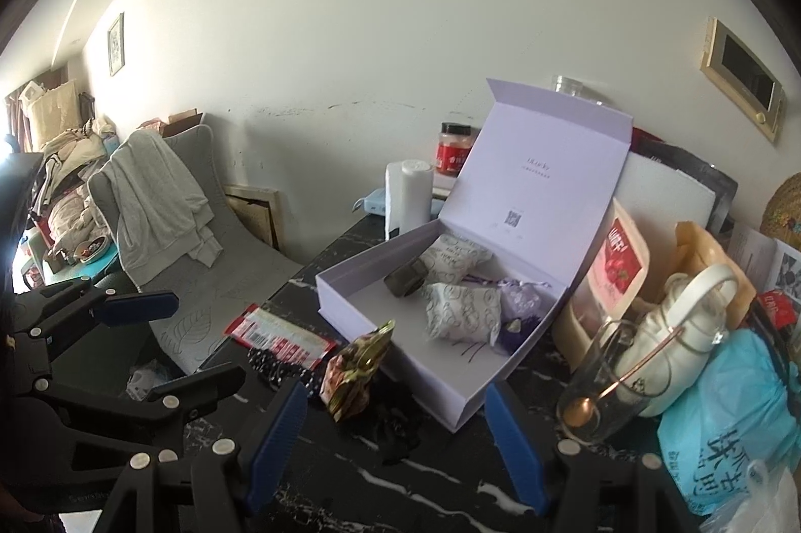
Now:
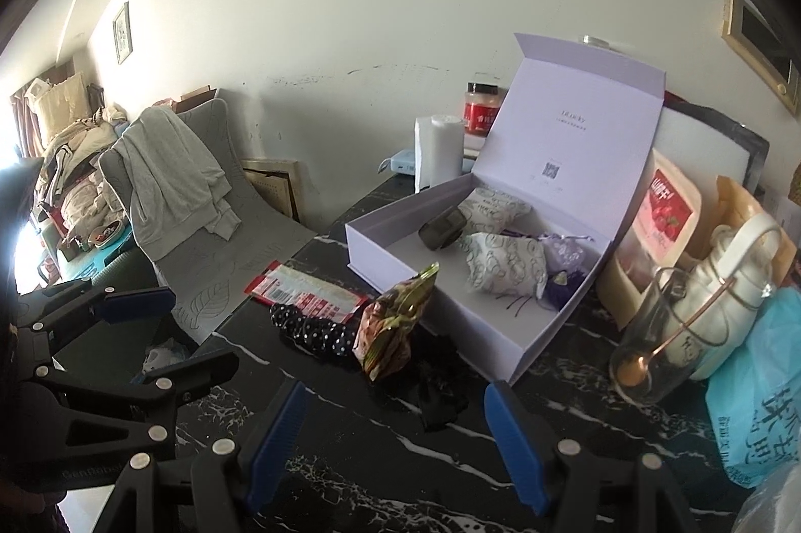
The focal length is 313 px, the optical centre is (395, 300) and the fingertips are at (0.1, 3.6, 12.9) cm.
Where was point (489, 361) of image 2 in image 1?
[439, 406]
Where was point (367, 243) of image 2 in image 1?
[334, 295]
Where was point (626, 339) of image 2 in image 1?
[575, 382]
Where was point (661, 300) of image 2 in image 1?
[608, 349]
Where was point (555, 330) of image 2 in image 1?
[506, 374]
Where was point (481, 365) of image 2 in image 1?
[433, 407]
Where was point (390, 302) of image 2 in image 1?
[351, 356]
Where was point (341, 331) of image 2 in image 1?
[310, 376]
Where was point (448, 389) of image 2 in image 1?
[402, 430]
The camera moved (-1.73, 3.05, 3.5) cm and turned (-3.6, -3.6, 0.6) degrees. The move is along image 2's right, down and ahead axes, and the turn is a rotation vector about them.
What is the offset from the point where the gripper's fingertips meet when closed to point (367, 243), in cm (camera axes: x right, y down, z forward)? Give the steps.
Match in image 1: (334, 295)
Lens distortion: small
Corrected for the turn = (334, 295) rotated by (3.6, 3.6, -0.6) degrees = (354, 276)
Shift in y = 276 - 243 = 33 px
Pixels from centre = 276 - 300 = -24 px
Depth = (focal length * move down - pixels from centre * move ahead) / shift = (313 * 3.05 - (-24) * 3.5) / 33 = (954.65 - (-84)) / 33 = 1038.65 / 33 = 31.5 cm
Right of the camera = (x - centre x) * depth / focal length = (367 - 395) * 31.5 / 313 = -2.8 cm
Down from the camera = (y - centre y) * depth / focal length = (243 - 300) * 31.5 / 313 = -5.7 cm
From the fingertips = (right, down, depth) - fingertips = (-2.8, -5.7, 31.5) - (0.1, 3.6, 12.9) = (-2.9, -9.3, 18.6) cm
Would the fingertips close on that exact spot? no
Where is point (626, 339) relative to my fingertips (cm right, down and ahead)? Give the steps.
Match in image 1: (575, 382)
Lens distortion: too large to triangulate
Depth by eye ~ 22.2 cm
Right of the camera ~ 20.7 cm
Down from the camera ~ 3.5 cm
From the fingertips = (right, down, depth) - fingertips = (20.7, 3.5, 22.2) - (0.1, 3.6, 12.9) = (20.6, -0.1, 9.3) cm
Would the fingertips close on that exact spot? no
